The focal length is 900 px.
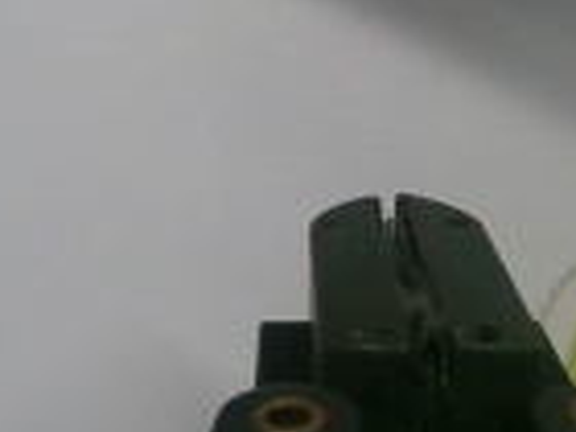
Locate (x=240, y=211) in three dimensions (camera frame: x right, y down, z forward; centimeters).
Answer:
(-0.9, -0.1, 17.7)

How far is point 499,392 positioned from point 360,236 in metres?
0.031

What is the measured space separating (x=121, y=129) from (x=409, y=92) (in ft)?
0.199

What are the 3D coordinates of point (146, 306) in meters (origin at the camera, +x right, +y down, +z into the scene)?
(-0.027, 0.017, 0.169)

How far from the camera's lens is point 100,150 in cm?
18.5

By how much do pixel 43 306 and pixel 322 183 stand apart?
5.9 centimetres

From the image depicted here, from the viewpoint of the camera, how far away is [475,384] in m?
0.079

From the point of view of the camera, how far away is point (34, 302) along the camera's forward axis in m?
0.171

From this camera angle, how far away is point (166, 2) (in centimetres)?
20.2

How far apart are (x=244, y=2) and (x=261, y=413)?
142mm

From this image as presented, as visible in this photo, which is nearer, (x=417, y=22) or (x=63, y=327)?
(x=63, y=327)

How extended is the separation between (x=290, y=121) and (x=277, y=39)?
2.2 cm

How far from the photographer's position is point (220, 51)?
0.640 feet

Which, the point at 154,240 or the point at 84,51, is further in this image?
the point at 84,51

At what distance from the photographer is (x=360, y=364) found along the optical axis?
80mm

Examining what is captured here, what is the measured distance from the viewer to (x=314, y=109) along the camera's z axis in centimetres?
18.7

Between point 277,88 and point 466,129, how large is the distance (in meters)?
0.041

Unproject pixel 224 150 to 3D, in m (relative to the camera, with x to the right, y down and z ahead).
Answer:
(-0.013, -0.013, 0.184)

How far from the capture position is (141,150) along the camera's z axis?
185mm

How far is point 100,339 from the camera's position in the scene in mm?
167

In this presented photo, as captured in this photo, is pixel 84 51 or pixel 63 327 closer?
pixel 63 327
